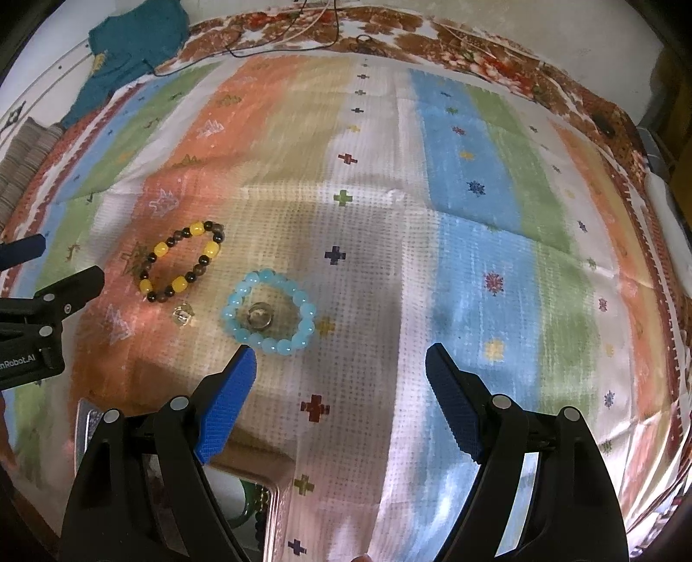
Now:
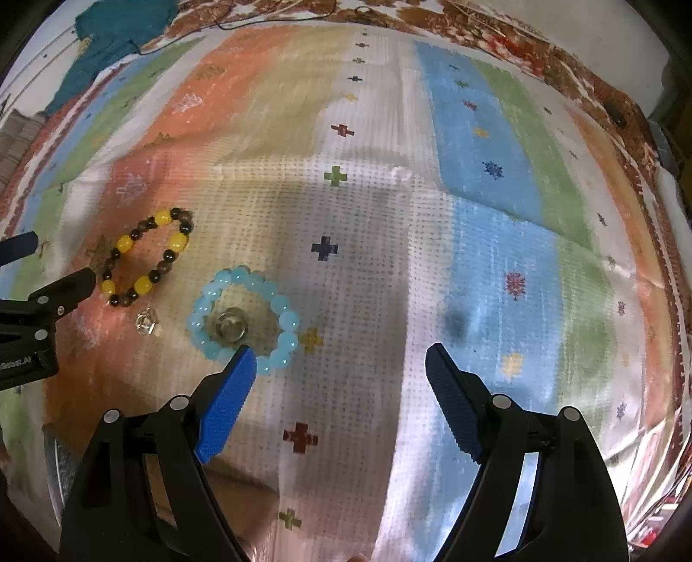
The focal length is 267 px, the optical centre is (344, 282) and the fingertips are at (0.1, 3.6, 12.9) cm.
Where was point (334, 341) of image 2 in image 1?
[343, 327]
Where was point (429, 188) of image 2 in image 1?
[419, 206]
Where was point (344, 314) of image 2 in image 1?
[351, 306]
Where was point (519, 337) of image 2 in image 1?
[499, 327]
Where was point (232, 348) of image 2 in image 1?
[259, 334]
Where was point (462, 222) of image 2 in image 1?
[446, 233]
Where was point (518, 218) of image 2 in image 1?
[496, 228]
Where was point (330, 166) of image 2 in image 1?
[338, 190]
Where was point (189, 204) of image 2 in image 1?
[220, 218]
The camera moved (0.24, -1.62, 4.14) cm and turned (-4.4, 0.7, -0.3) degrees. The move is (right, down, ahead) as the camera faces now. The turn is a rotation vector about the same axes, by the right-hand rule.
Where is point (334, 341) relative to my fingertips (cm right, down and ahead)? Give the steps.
Match in image 1: (343, 327)
Lens distortion: small
Corrected for the turn = (343, 327) rotated by (4.4, -0.7, 0.3) degrees = (340, 306)
Disparity in y = 306 − 341 = -35 px
Pixels from centre = 306 − 282 = 24 px
Depth = (focal length × move down − pixels from centre × move ahead) / disparity = (267 × (-1.62) − 24 × 4.14) / (-35) = (-432.54 − 99.36) / (-35) = -531.9 / (-35) = 15.2 cm
Right of the camera = (x − centre x) × depth / focal length = (334 − 344) × 15.2 / 267 = -0.6 cm
Down from the camera = (y − centre y) × depth / focal length = (341 − 282) × 15.2 / 267 = 3.4 cm
Offset = (right, down, depth) − fingertips = (-0.6, 3.4, 15.2) − (0.1, 3.6, 12.9) = (-0.7, -0.2, 2.3) cm
If I closed now, would that point be between the fingertips? no
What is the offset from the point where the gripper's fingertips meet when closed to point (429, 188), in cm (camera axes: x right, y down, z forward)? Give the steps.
Match in image 1: (419, 206)
Lens distortion: too large to triangulate
Estimated depth ≈ 17.3 cm
Right of the camera ≈ 5.9 cm
Down from the camera ≈ -6.6 cm
Offset = (right, down, depth) − fingertips = (5.9, -6.6, 17.3) − (0.1, 3.6, 12.9) = (5.8, -10.2, 4.4) cm
If I closed now, would that point be between the fingertips? no
